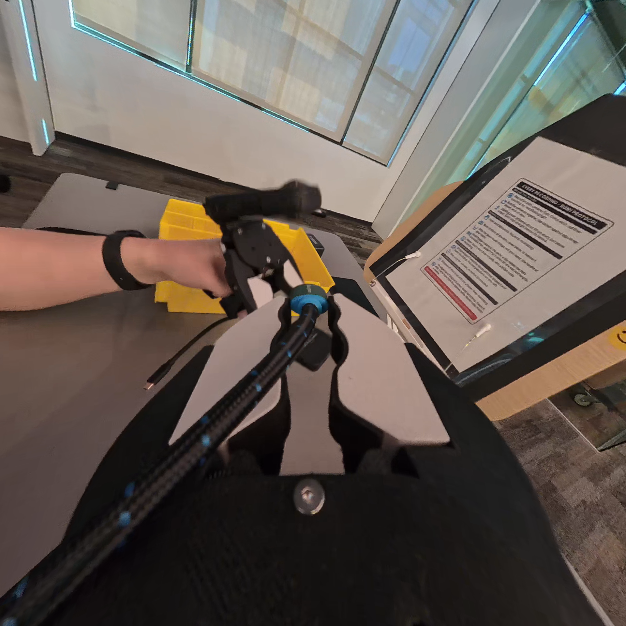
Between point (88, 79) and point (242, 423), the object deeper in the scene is point (88, 79).
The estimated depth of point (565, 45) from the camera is 2.98 meters.
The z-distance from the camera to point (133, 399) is 0.32 meters.
